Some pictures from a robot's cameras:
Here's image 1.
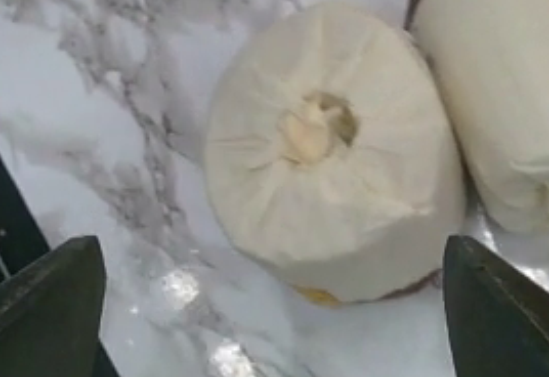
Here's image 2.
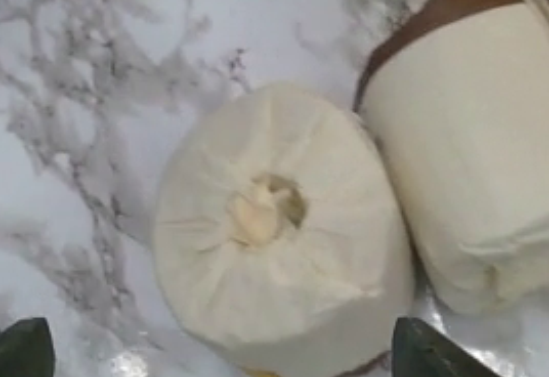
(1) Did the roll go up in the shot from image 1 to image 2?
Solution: No.
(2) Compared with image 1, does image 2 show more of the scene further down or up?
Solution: Up.
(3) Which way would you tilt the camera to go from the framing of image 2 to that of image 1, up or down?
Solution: Down.
